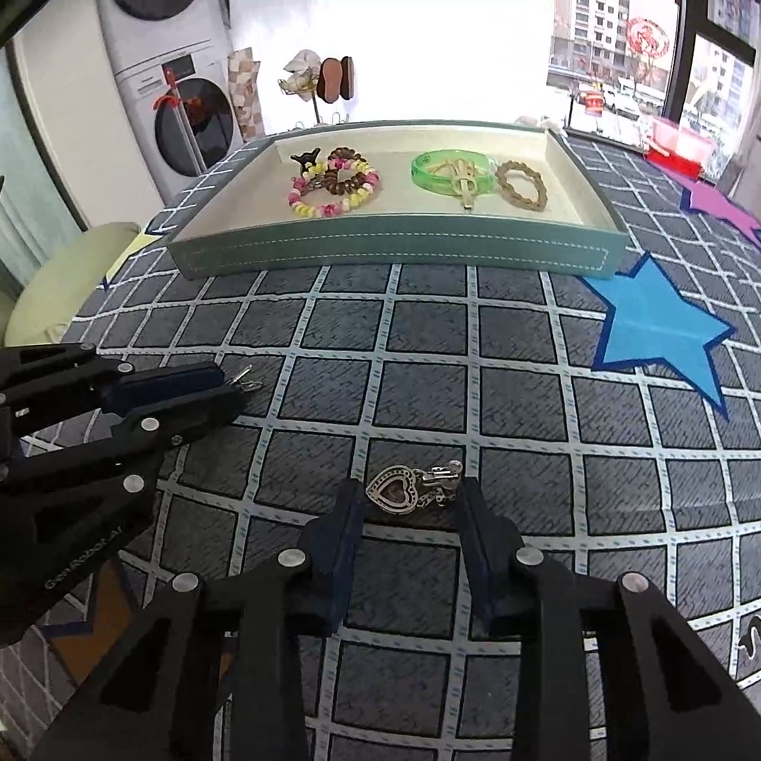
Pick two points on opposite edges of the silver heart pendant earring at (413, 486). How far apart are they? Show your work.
Physical span: about 1.6 cm
Edges: (412, 468), (416, 510)
Span in the image = sqrt((416 - 412)^2 + (510 - 468)^2) = 42 px
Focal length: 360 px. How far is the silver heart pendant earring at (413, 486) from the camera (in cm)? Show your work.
Depth = focal length * physical span / span in the image = 360 * 1.6 / 42 = 13.7 cm
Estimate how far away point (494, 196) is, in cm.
23.6
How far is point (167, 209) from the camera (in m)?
0.293
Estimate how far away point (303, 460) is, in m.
0.140
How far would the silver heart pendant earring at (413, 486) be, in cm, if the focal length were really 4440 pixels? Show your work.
Depth = focal length * physical span / span in the image = 4440 * 1.6 / 42 = 169.1 cm
